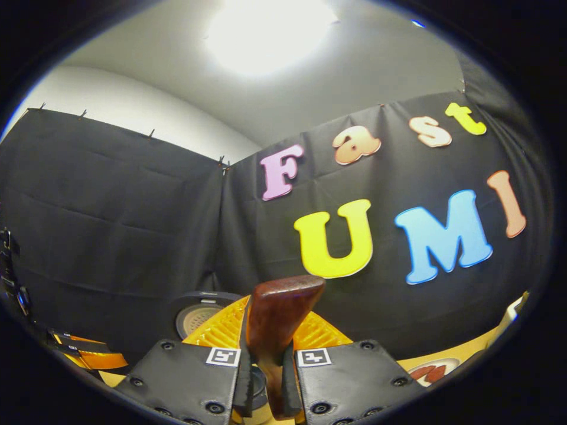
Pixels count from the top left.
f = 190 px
(1) In three-dimensional space, how far apart are point (329,89) and point (402,144)? Roughly is fine.
Solution: 51 in.
(2) Can you tell how far point (108,240) is from the camera? Roughly is fine.
Solution: 24 in.
(3) Of point (255,196) and point (186,291), which sits deeper in the scene?
Solution: Point (255,196).
